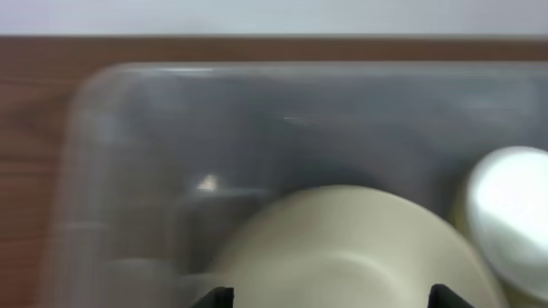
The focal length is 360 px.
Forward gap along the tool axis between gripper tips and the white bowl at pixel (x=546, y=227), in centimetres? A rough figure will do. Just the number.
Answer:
15
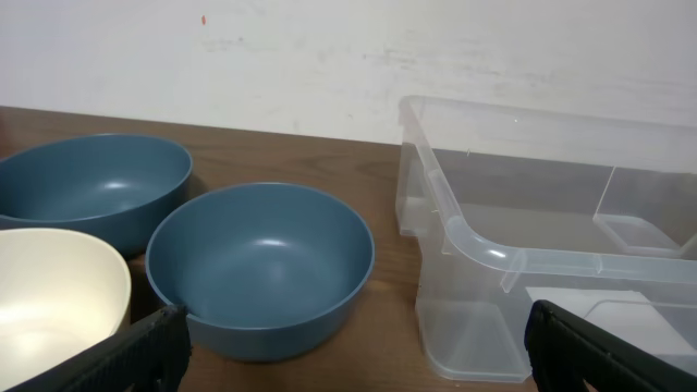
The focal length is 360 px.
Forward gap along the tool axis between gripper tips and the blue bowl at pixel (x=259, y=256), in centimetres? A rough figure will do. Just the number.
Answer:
21
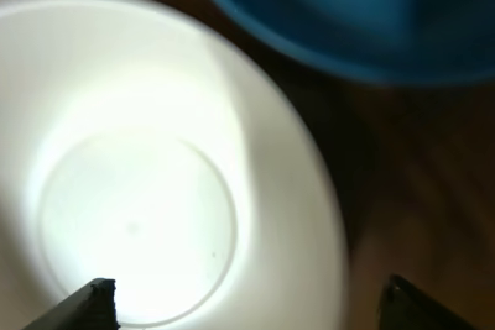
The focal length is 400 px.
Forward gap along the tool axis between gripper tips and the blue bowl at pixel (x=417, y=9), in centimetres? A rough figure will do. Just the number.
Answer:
11
